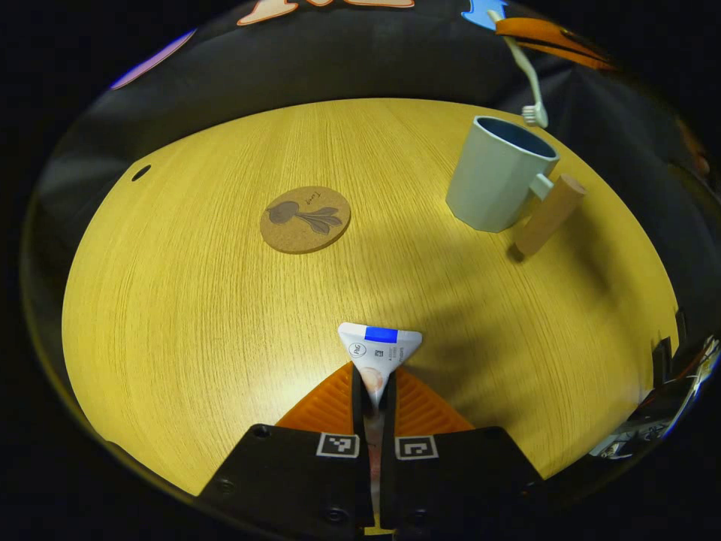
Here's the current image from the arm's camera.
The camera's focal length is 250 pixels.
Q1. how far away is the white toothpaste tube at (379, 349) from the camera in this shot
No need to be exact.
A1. The camera's distance to the white toothpaste tube at (379, 349) comes out to 123 mm.

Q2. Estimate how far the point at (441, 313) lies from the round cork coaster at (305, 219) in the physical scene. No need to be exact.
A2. Between the round cork coaster at (305, 219) and the point at (441, 313), the distance is 141 mm.

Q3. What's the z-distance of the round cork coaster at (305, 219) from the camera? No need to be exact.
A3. The round cork coaster at (305, 219) sits 200 mm from the camera.

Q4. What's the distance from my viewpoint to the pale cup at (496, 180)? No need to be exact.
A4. By my estimate, the pale cup at (496, 180) is 141 mm from the camera.

